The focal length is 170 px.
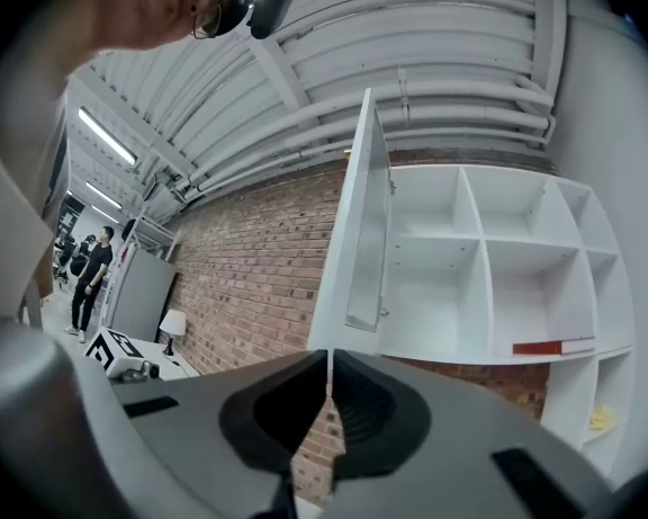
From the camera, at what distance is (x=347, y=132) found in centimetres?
102.2

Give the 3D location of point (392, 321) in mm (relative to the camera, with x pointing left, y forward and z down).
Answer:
(-251, 578, 228)

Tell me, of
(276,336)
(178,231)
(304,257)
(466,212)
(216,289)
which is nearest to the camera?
(466,212)

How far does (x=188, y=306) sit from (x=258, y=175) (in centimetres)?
144.7

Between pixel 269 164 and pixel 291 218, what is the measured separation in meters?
0.650

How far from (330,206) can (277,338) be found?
83.6 cm

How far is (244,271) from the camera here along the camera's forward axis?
1.122 meters

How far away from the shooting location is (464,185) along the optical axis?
0.458 metres

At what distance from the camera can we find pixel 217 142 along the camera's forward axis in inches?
62.35

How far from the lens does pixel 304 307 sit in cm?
83.1

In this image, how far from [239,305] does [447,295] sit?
44.26 inches

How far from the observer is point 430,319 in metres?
0.529

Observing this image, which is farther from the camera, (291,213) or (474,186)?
(291,213)

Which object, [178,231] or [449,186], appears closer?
[449,186]

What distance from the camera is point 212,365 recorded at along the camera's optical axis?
89.8 centimetres

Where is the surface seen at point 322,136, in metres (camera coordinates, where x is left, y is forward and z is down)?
(0.016, 1.071, -0.873)

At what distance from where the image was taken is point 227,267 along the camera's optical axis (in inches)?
48.37
